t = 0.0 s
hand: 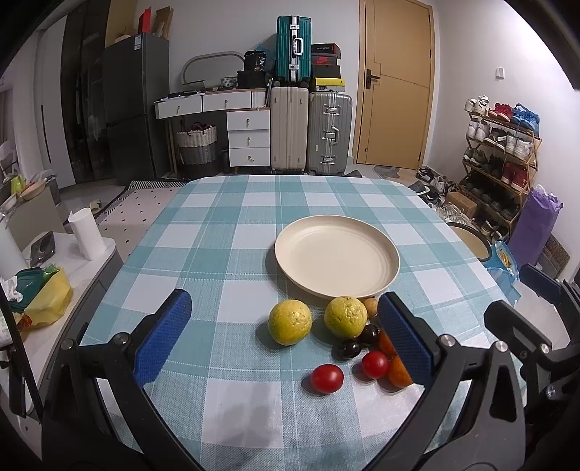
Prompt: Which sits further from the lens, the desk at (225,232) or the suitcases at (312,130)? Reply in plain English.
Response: The more distant is the suitcases.

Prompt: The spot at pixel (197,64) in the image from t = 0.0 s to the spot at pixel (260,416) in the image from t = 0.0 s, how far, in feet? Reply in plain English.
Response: Around 8 feet.

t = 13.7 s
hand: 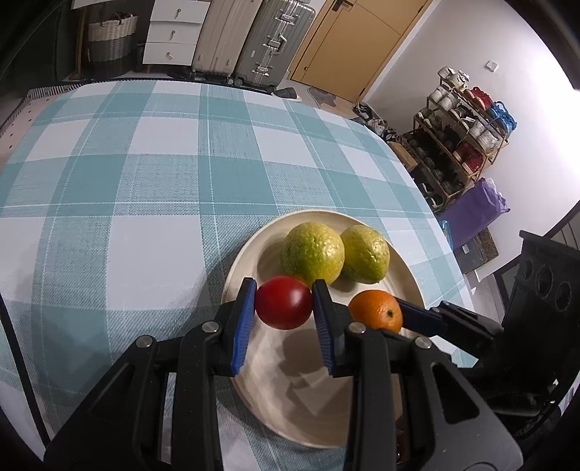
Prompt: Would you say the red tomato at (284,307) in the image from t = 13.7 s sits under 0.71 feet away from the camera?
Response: Yes

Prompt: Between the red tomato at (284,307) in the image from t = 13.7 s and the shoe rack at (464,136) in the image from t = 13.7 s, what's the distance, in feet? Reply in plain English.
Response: approx 6 feet

